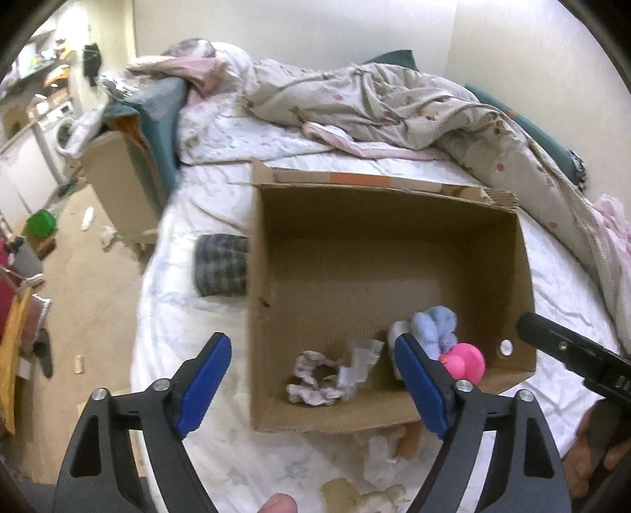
Which one is deeper in the image, the surface at (414,265) or the surface at (304,387)? Tell me briefly.
Answer: The surface at (414,265) is farther.
Which one is deeper in the image, the surface at (347,471) or the surface at (232,272)? Tell me briefly.
Answer: The surface at (232,272) is farther.
Which one is deeper in the image, the surface at (305,324) or the surface at (111,216)? Tell me briefly.
Answer: The surface at (111,216) is farther.
I want to know how far the surface at (213,203) is from the surface at (305,324). Use mm. Tell me briefly.
Answer: Around 287 millimeters, point to point.
So is the surface at (213,203) further from the camera than 730 millimeters, would you say?
Answer: No
Say how far the surface at (414,265) is from the surface at (304,387). Use mm. Tell me briefly.
Answer: It comes to 190 millimeters.
